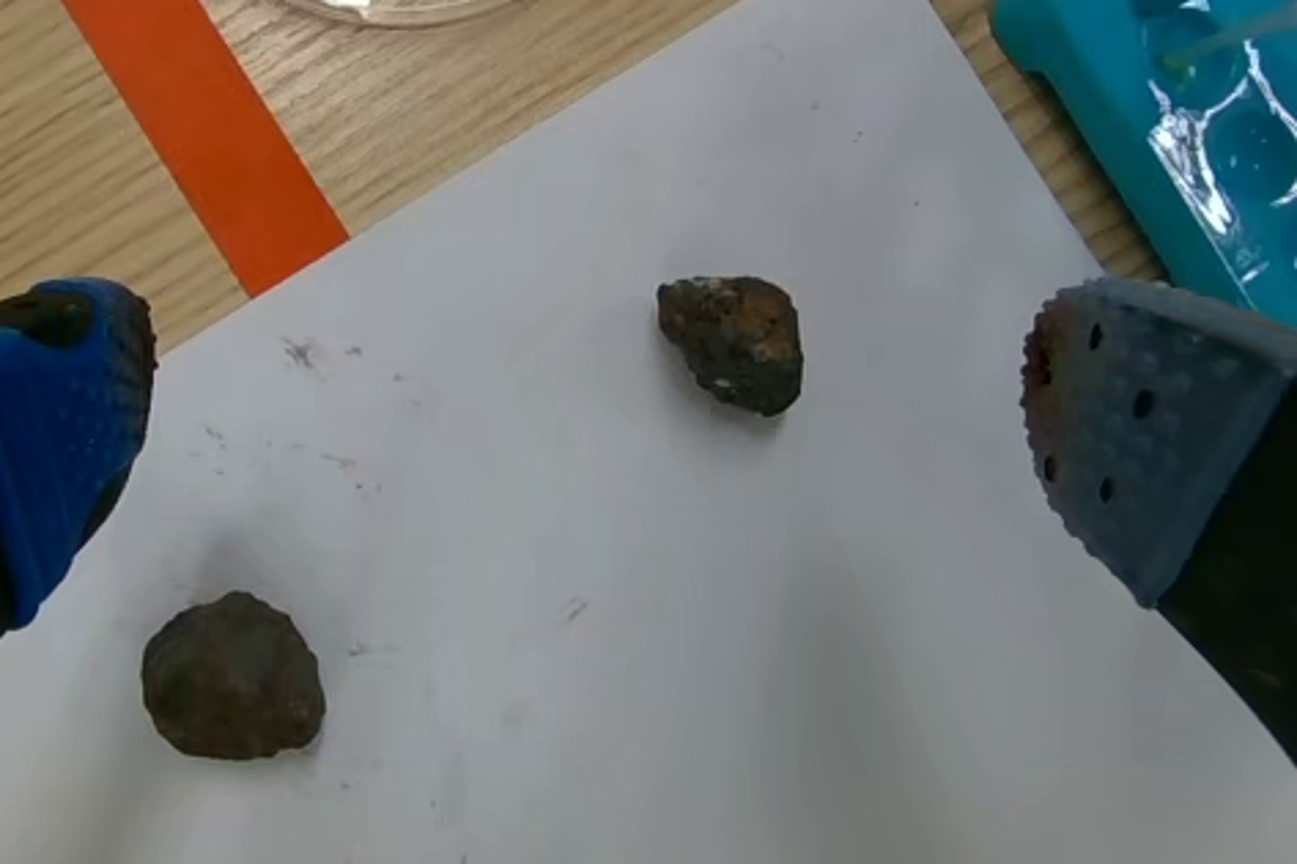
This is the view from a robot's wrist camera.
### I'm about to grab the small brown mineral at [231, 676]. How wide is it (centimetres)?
around 2.6 centimetres

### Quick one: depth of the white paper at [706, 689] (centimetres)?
around 18.6 centimetres

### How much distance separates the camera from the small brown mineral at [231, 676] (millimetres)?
around 158 millimetres

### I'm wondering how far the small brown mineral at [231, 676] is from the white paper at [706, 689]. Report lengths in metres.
around 0.081 metres

